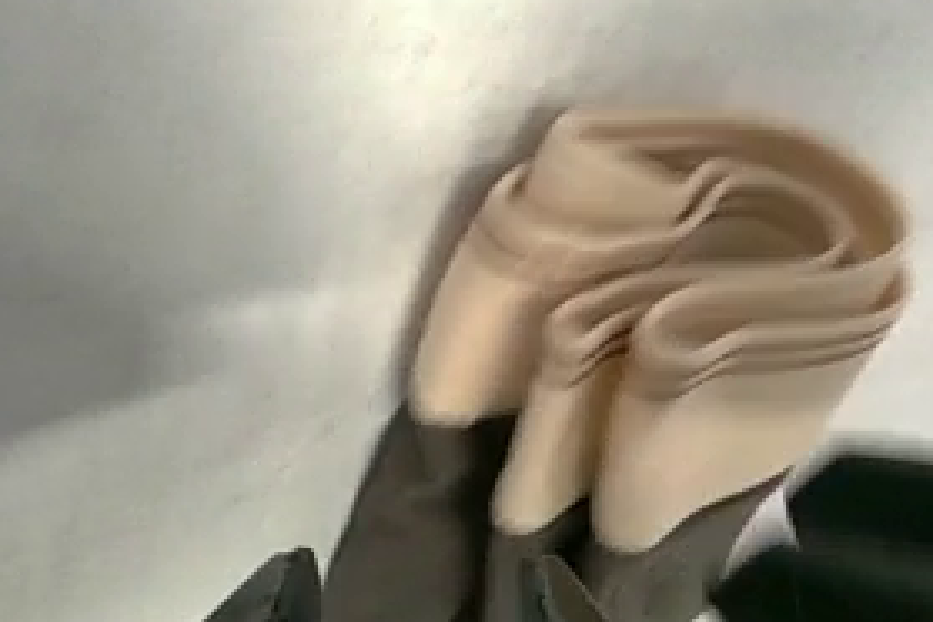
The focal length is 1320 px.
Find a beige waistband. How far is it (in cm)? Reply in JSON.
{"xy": [670, 292], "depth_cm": 18.4}
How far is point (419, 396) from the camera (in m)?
0.197
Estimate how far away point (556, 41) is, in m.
0.181
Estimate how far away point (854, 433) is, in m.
0.341
